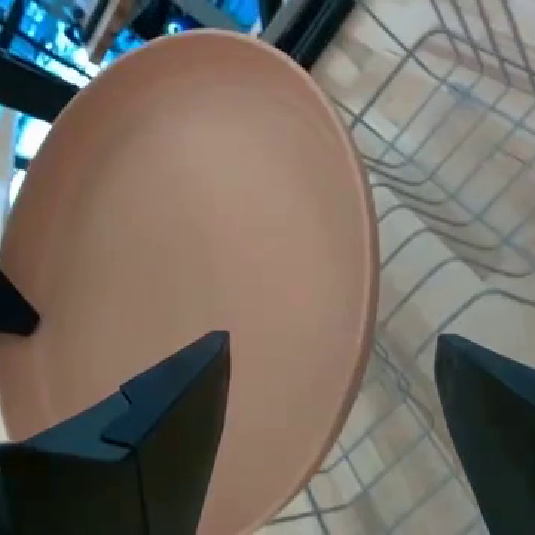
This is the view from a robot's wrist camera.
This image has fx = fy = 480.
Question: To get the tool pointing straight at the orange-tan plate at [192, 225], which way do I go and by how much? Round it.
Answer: Left: 5 centimeters / up: 0 centimeters

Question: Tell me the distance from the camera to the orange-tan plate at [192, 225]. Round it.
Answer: About 20 centimeters

